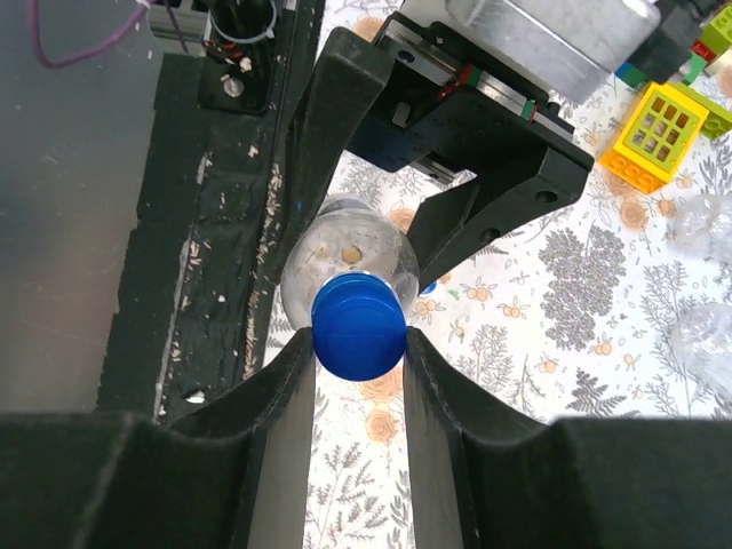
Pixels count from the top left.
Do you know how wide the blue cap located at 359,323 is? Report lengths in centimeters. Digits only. 2.8
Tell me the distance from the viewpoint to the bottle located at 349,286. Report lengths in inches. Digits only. 5.5
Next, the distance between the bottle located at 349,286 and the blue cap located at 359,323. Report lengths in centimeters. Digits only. 1.2
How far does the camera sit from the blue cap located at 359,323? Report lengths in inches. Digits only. 5.3
